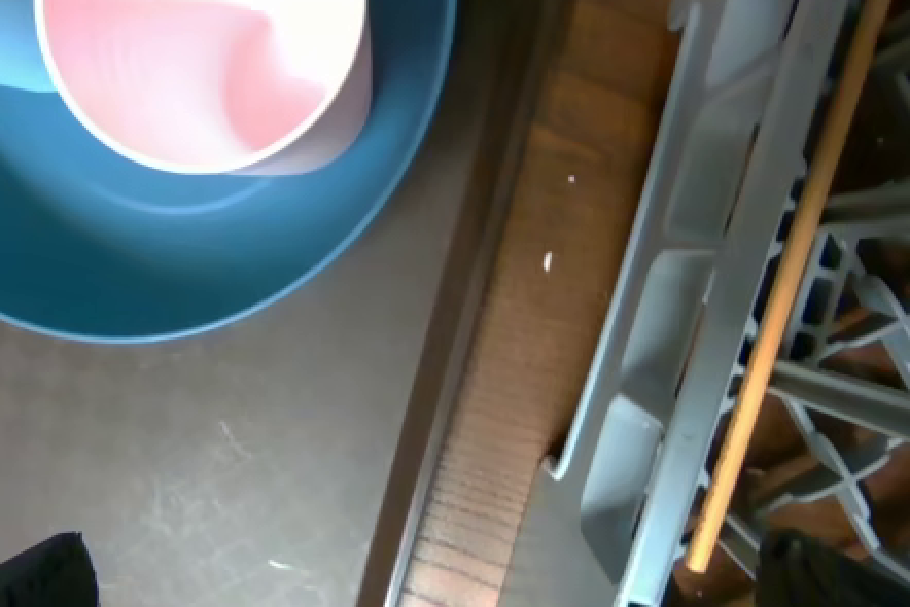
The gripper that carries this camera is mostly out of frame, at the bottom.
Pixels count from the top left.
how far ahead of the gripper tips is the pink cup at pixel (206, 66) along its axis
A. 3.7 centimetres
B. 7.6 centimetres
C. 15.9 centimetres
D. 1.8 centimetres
C. 15.9 centimetres
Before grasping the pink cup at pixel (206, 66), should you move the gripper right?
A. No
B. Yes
A. No
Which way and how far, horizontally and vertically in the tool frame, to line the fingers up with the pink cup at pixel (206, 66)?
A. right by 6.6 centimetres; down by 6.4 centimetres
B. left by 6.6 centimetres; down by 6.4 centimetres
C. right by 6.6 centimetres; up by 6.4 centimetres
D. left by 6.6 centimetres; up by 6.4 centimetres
D. left by 6.6 centimetres; up by 6.4 centimetres
